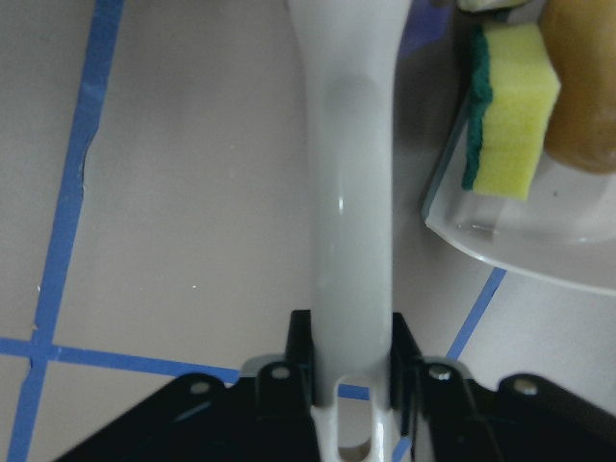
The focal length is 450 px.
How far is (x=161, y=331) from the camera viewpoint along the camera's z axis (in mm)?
238

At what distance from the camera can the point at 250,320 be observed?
248mm

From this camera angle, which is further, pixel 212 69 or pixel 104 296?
pixel 104 296

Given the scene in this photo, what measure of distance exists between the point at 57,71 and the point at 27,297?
0.351ft

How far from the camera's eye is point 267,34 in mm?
195

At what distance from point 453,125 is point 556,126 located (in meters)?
0.059

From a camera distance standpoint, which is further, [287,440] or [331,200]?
[331,200]

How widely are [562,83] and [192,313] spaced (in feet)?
0.651

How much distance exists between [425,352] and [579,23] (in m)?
0.201

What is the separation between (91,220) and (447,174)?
0.179m

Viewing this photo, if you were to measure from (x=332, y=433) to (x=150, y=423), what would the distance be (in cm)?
6.2

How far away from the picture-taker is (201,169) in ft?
0.690

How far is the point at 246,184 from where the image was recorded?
8.59 inches

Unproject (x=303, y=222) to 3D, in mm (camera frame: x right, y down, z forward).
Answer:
(-6, -4, 233)

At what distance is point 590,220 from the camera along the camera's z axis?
0.278 meters

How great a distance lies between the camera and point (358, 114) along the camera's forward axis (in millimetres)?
120

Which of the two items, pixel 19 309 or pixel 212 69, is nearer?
pixel 212 69

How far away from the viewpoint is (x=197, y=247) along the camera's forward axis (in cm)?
22.5

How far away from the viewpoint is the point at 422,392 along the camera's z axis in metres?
0.101

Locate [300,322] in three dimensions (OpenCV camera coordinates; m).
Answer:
(-0.005, 0.029, 0.140)

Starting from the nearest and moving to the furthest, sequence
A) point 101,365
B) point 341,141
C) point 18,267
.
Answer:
point 341,141
point 18,267
point 101,365

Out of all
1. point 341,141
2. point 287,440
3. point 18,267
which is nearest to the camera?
point 287,440

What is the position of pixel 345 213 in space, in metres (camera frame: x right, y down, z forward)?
(0.008, -0.005, 0.123)
